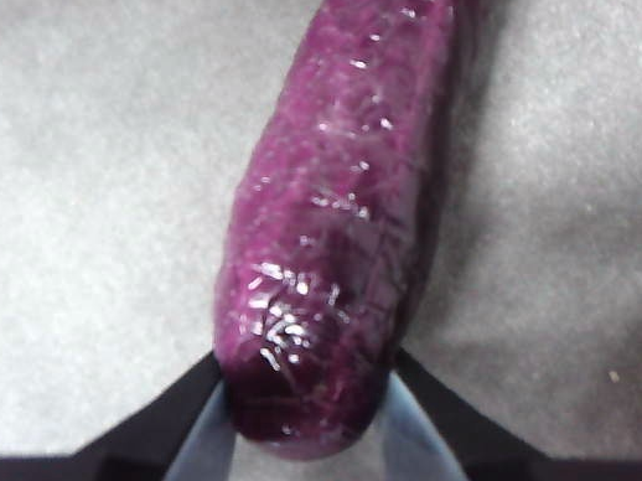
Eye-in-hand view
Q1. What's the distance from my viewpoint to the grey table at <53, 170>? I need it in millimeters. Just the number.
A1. 149

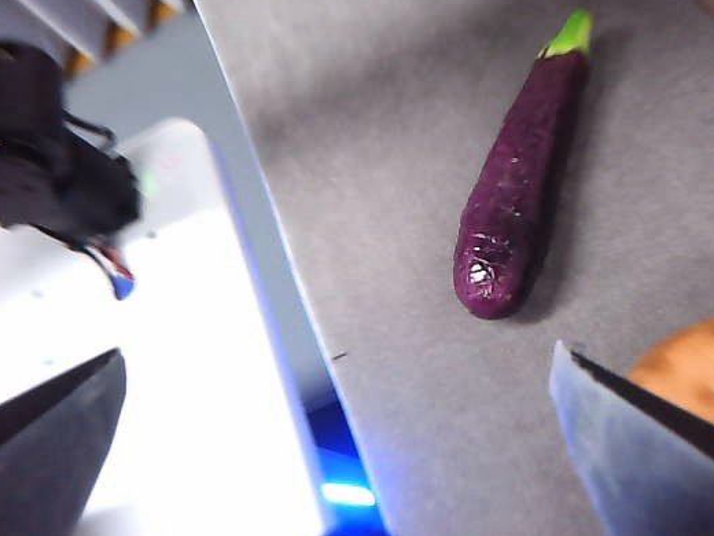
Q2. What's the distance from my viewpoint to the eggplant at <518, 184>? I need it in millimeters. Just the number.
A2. 303

